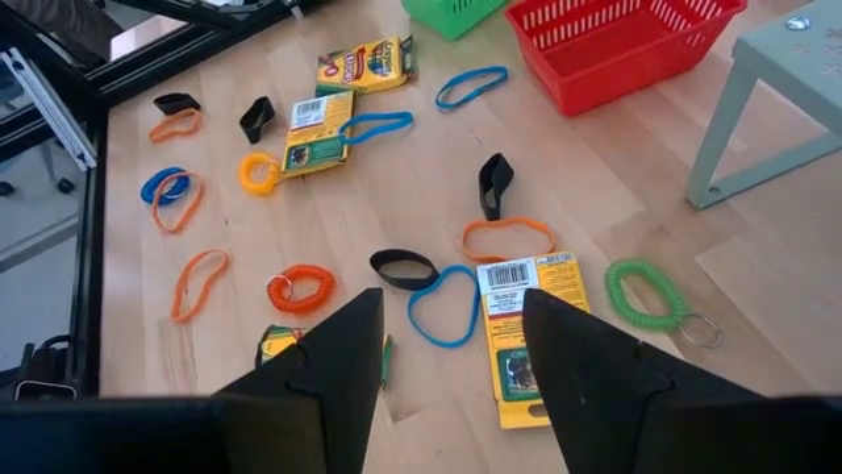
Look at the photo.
If the green coil at (x=667, y=323) were removed, would the number of items to the right of the gripper, from the camera's view, go down?
yes
If a scanner bar swept this photo starting at its right side, which would it pass over later, the orange coil at (x=299, y=271) or the green coil at (x=667, y=323)?
the orange coil
